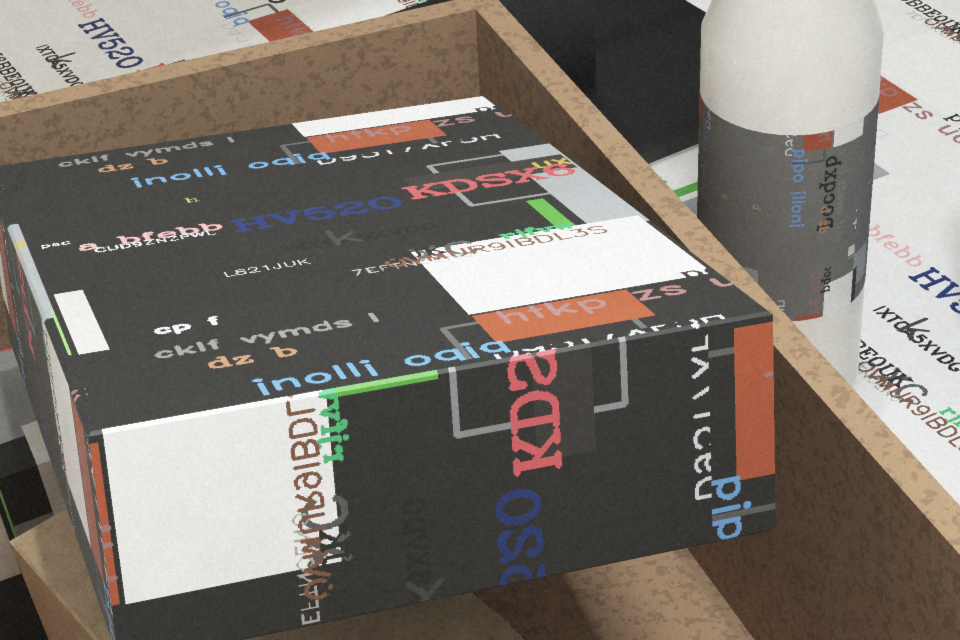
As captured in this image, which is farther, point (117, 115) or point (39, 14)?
point (39, 14)

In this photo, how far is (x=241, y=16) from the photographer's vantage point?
1.046 meters

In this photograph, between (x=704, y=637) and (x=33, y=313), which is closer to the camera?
(x=33, y=313)

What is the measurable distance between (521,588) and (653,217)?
0.425 ft

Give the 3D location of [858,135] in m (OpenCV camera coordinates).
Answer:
(0.125, -0.061, 0.723)

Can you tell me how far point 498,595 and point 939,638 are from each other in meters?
0.182

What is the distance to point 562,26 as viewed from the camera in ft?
3.054

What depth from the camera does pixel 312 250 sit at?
568mm

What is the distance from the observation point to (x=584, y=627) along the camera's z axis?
0.692 m

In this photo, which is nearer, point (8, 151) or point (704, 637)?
point (704, 637)

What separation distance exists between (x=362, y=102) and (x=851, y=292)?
18.6cm

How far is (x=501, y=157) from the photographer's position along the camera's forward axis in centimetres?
63.5

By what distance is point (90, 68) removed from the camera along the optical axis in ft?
3.317

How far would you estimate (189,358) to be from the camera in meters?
0.503

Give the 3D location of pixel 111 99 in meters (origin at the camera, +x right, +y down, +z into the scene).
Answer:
(-0.126, -0.075, 0.747)

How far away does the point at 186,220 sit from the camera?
598mm

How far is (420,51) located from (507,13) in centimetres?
3.4
